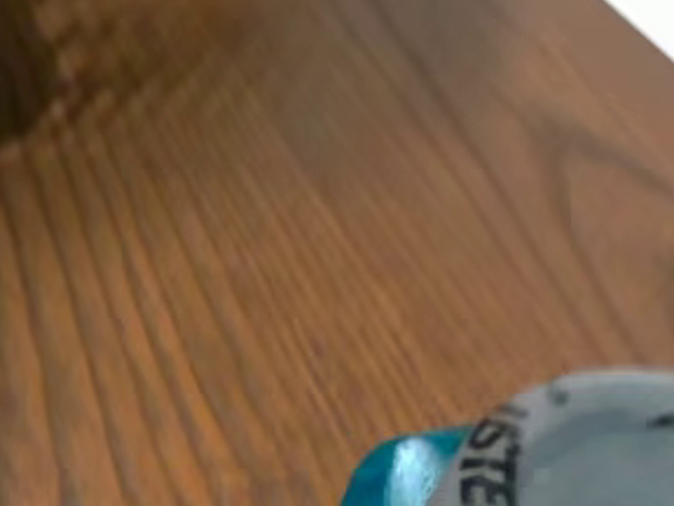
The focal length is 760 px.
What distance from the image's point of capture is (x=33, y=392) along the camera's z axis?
0.771 ft

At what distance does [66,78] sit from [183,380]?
15.2cm

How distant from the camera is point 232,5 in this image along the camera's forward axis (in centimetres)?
36.8

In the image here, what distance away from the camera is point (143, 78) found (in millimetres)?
329

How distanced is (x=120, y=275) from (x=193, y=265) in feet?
0.08

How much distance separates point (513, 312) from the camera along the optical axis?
26.8cm

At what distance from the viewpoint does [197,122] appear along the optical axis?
0.32 metres

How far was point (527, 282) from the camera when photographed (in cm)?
27.8

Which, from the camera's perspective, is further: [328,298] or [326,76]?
[326,76]

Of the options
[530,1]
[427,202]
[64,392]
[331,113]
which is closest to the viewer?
[64,392]

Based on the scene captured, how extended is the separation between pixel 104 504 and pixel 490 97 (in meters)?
0.23

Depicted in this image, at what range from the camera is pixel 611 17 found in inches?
15.66

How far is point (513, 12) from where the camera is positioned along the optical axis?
0.39 metres

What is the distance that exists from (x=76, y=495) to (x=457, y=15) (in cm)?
28.5

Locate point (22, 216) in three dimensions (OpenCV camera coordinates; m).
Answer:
(-0.108, -0.012, 0.277)

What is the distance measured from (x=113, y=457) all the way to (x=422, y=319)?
108 millimetres

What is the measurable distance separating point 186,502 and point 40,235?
11.2 cm

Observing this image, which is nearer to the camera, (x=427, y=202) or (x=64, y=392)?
(x=64, y=392)

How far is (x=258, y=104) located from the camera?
12.85 inches

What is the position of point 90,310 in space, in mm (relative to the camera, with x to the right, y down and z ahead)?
(-79, 19, 255)

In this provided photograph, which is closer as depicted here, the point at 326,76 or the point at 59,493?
the point at 59,493

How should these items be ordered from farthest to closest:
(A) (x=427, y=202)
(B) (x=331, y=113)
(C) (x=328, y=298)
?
(B) (x=331, y=113)
(A) (x=427, y=202)
(C) (x=328, y=298)

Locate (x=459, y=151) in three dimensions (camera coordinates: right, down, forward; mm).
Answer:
(53, -43, 319)
